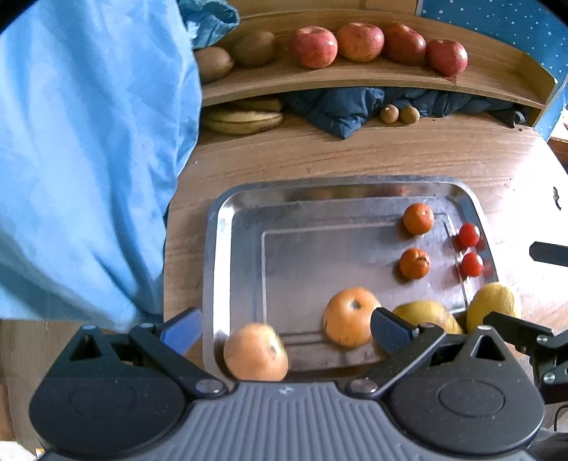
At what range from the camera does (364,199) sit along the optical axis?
10.52 inches

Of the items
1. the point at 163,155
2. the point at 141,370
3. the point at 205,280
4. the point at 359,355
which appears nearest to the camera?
the point at 141,370

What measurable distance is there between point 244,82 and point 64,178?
0.776 ft

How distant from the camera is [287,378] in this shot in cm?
19.7

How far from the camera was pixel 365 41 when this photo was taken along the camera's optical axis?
0.815 feet

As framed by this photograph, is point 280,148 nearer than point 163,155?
No

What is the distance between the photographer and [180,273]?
0.248 metres

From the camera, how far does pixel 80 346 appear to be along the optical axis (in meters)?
0.067

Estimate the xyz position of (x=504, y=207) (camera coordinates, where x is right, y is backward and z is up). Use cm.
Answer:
(28.6, -25.3, 4.9)

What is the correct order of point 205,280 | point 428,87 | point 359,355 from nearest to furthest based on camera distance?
point 359,355 → point 205,280 → point 428,87

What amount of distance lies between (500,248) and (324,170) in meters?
0.233

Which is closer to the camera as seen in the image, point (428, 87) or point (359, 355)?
point (359, 355)

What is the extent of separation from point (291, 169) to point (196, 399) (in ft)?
0.894

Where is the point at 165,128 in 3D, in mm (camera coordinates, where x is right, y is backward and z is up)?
(-128, -239, 124)

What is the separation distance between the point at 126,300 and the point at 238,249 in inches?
5.48

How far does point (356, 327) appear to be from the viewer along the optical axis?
0.180 metres

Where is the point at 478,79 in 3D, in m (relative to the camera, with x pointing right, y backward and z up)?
(0.317, -0.280, 0.273)

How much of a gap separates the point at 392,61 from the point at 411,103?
7.0cm

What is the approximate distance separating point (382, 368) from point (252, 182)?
23.4cm

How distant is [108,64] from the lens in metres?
0.135

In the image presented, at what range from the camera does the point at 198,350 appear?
21.3 cm

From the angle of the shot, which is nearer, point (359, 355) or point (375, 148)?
point (359, 355)

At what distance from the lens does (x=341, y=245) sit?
0.814ft
